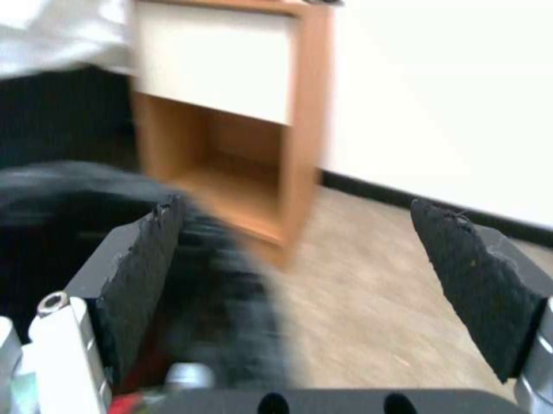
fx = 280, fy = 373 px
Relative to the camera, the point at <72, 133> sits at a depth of 0.659m.
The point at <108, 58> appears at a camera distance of 0.644m.
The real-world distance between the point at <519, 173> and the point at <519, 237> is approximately 0.153m.
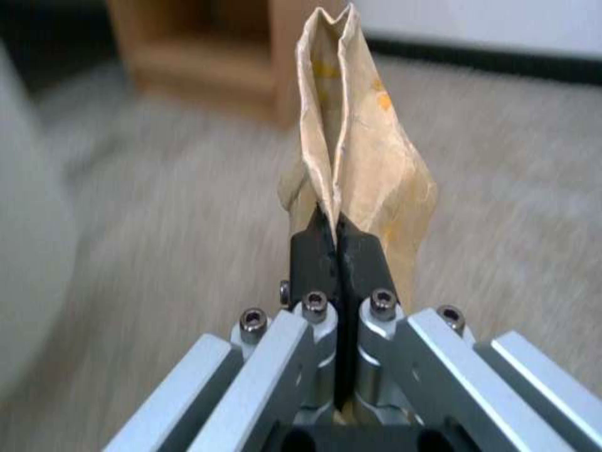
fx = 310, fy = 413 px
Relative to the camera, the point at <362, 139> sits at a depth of 0.151m.
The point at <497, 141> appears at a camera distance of 0.545m.
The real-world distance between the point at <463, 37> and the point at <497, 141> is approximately 0.275m.
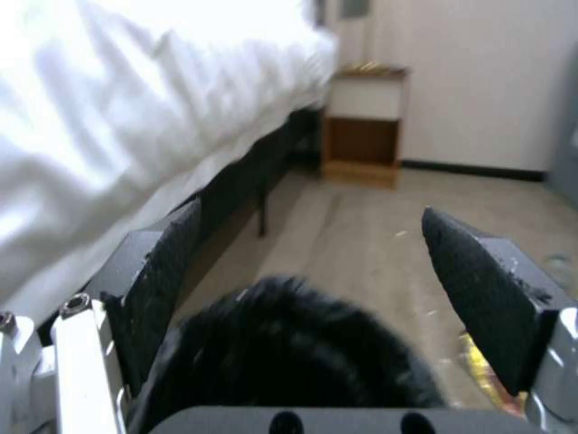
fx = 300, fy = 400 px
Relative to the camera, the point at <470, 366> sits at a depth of 0.642m.
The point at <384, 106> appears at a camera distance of 1.473m.
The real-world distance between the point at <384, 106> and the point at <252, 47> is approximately 0.977m.
